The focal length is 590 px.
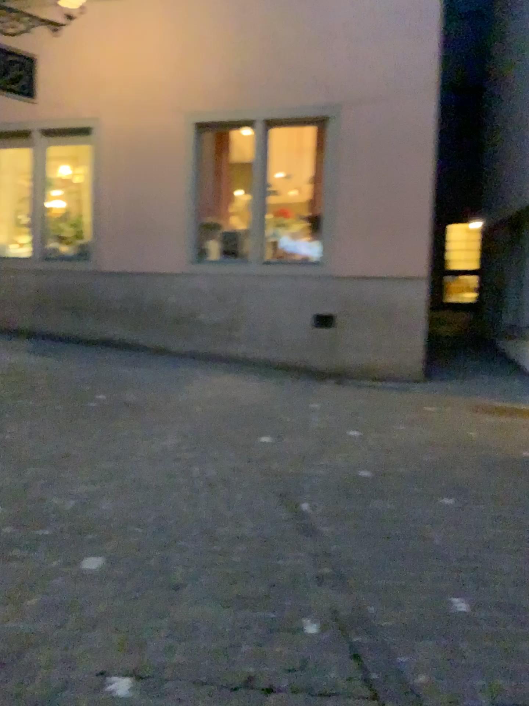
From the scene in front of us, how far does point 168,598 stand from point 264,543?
67 centimetres

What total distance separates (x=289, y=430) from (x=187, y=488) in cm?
156

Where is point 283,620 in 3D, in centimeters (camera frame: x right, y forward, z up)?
(8, 224, -105)

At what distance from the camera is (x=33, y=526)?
2832mm

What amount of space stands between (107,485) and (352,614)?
1.67 metres

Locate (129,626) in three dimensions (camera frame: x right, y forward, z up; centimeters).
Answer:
(-49, 213, -102)

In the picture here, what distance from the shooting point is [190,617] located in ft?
7.23

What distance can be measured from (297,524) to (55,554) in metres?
1.22

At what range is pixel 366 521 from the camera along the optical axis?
3.18m

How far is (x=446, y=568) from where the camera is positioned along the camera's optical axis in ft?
8.85

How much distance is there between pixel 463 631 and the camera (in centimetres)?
222

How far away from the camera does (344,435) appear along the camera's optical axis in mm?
4766

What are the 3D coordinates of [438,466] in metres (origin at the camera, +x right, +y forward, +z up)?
(1.22, 4.11, -0.84)

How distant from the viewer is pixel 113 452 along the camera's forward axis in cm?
398

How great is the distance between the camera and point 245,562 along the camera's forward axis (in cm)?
266

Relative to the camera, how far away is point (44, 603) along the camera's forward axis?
223 centimetres
